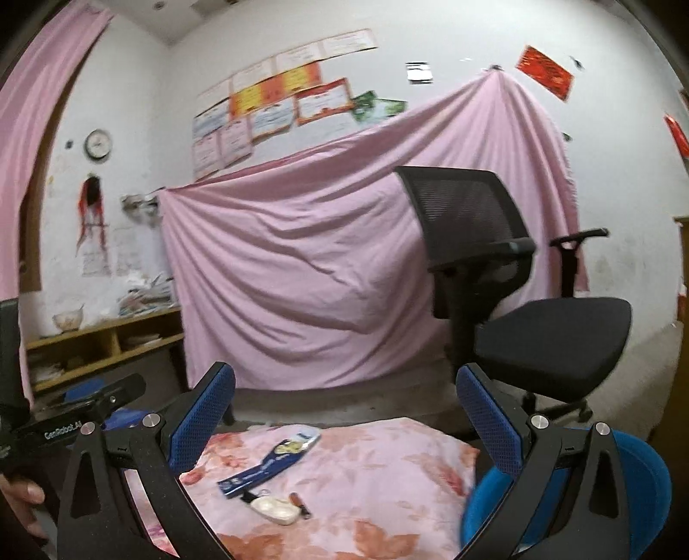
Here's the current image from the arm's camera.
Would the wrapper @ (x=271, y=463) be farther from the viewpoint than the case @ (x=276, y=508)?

Yes.

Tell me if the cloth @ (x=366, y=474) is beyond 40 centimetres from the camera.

No.

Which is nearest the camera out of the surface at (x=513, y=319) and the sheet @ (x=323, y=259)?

Closer: the surface at (x=513, y=319)

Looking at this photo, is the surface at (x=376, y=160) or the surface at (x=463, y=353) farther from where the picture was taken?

The surface at (x=376, y=160) is farther.

